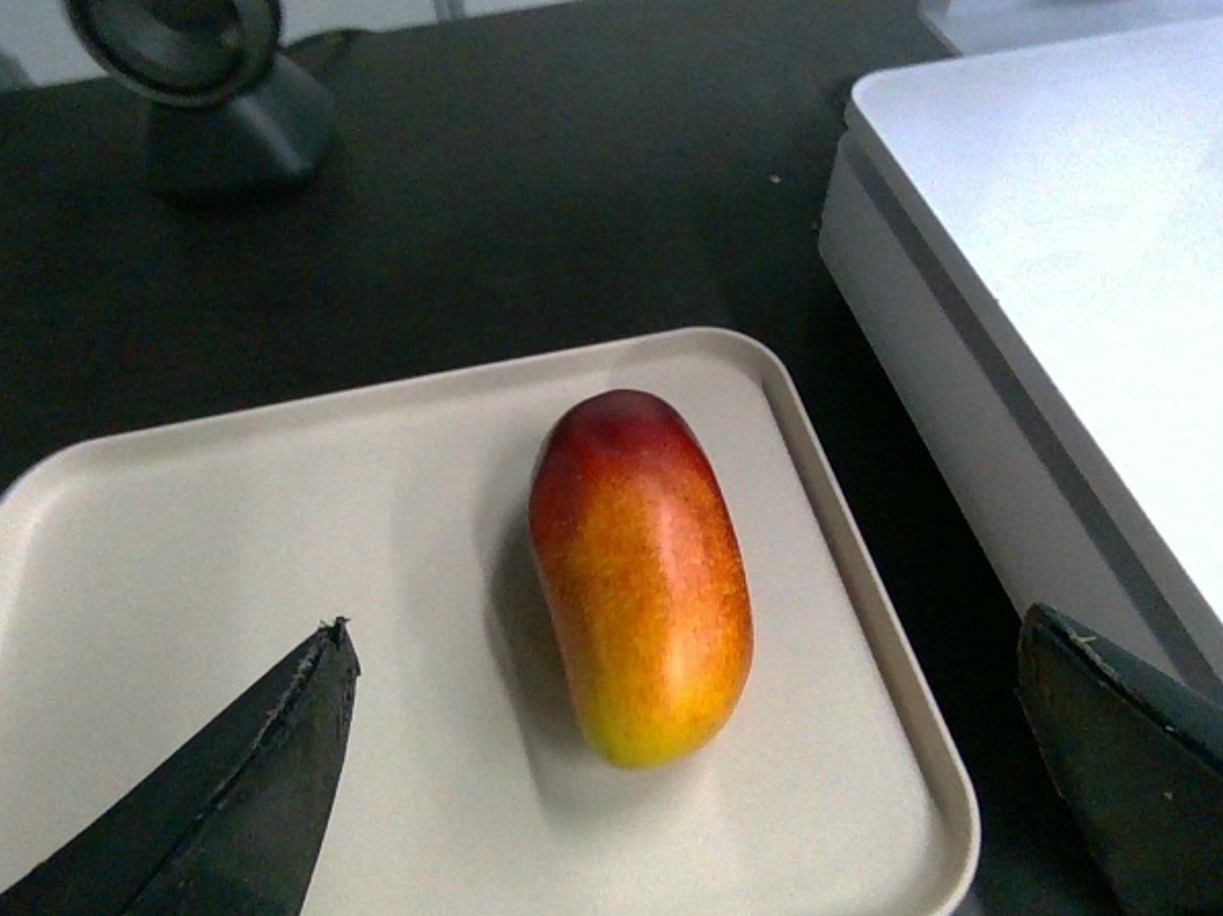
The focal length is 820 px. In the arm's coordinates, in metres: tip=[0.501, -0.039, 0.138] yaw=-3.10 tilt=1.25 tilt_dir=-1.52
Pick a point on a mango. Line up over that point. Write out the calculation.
Mango: at (642, 576)
Spot straight below the gripper: (681, 913)
Error right in the picture ≈ -0.005 m
Error up in the picture ≈ 0.068 m
Picture right, in the arm's axes = (cos(yaw), sin(yaw)) = (cos(-3.10), sin(-3.10)) = (-0.999, -0.042)
Picture up, in the arm's axes = (-sin(yaw), cos(yaw)) = (0.042, -0.999)
Move = error right · picture right + error up · picture up = -0.005 · (-0.999, -0.042) + 0.068 · (0.042, -0.999) = (0.008, -0.068) m
New position = tip + move = (0.501, -0.039) + (0.008, -0.068) = (0.509, -0.107) m
Length of the move = √(0.008² + (-0.068)²) = 0.068 m
Already lined up (within 0.02 m)? 0.068 ≥ 0.02, so no
